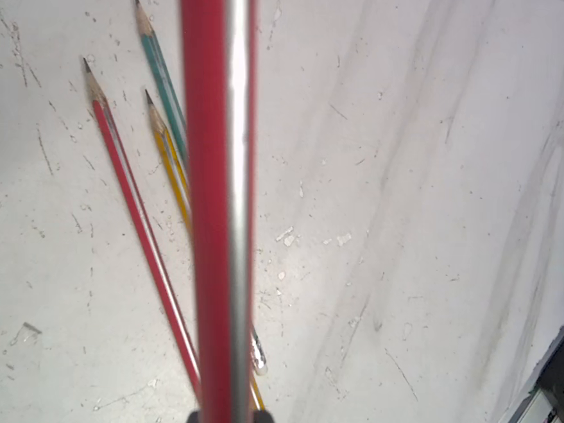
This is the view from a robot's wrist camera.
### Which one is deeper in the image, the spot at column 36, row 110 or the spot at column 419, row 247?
the spot at column 419, row 247

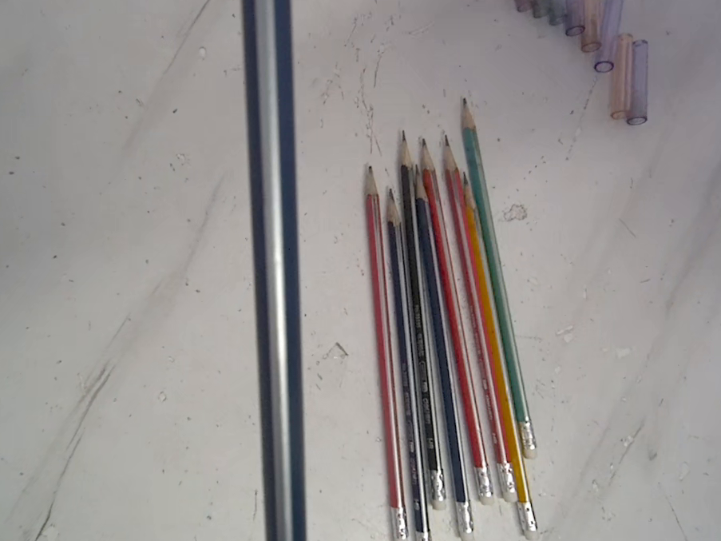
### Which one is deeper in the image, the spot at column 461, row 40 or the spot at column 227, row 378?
the spot at column 461, row 40

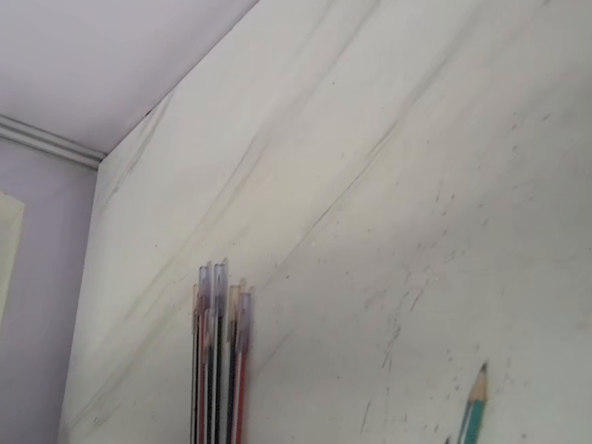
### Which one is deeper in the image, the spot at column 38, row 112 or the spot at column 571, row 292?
the spot at column 38, row 112

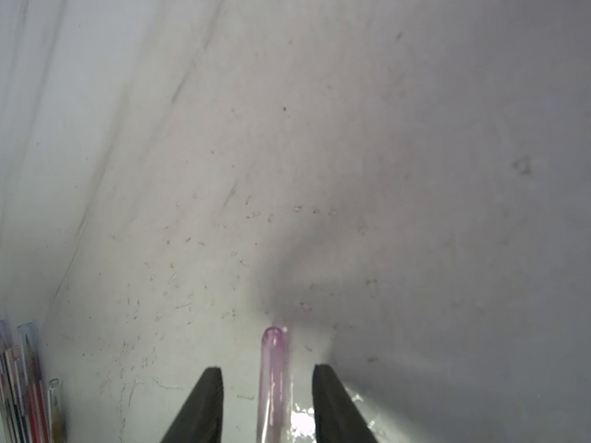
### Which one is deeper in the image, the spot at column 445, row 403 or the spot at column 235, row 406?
the spot at column 235, row 406

